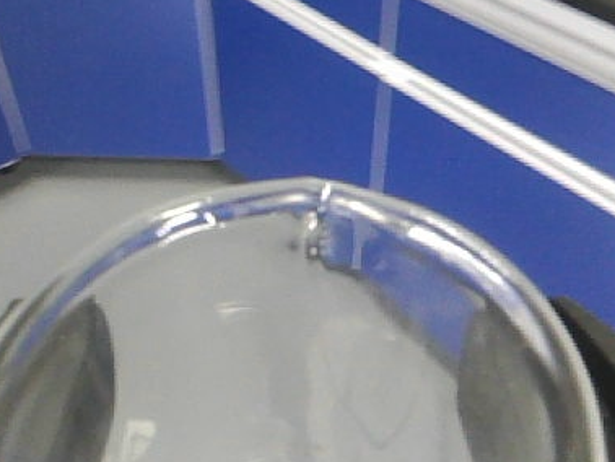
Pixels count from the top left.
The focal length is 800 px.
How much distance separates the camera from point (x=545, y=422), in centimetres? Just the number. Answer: 10
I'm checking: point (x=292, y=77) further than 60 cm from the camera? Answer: yes
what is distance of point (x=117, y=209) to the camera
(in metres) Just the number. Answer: 1.58
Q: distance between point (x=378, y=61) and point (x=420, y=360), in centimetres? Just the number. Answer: 96
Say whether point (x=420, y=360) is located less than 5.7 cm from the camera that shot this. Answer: no
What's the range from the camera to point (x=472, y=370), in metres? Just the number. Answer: 0.11
